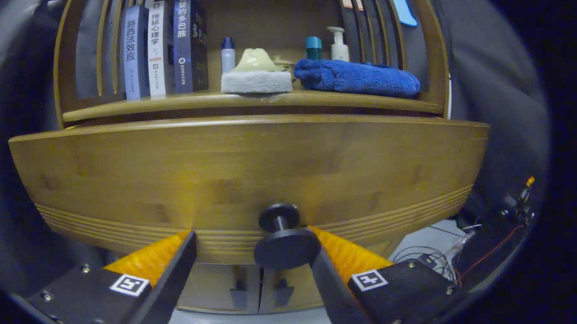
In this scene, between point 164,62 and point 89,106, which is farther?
point 164,62

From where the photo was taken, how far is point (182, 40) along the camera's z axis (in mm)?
296

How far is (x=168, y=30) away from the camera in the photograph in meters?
0.29

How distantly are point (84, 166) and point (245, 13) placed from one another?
22.51 inches

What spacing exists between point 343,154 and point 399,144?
5.0cm

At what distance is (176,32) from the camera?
0.28 meters

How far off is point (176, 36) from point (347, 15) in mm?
470

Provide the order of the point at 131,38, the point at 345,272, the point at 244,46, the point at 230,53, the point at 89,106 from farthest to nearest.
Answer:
the point at 244,46 > the point at 230,53 > the point at 131,38 > the point at 89,106 > the point at 345,272

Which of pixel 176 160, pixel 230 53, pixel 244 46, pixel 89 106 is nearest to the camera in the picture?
pixel 176 160

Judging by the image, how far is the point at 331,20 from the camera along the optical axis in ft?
1.54

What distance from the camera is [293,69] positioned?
41.4 centimetres

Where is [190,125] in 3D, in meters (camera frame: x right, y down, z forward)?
(-0.056, -0.024, 0.110)

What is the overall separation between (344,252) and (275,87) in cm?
17.2

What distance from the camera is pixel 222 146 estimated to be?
119mm

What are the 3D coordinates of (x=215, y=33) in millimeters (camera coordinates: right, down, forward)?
(-177, -394, 433)

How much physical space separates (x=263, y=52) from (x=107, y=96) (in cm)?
28.5

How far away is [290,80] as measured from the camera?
7.91 inches

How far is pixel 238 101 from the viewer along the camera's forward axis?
0.19m

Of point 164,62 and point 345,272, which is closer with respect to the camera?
point 345,272

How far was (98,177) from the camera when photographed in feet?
0.36

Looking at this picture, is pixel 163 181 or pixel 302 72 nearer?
pixel 163 181

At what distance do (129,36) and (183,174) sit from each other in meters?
0.40

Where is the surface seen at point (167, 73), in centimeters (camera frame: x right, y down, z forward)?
(-23.1, -20.1, 32.8)
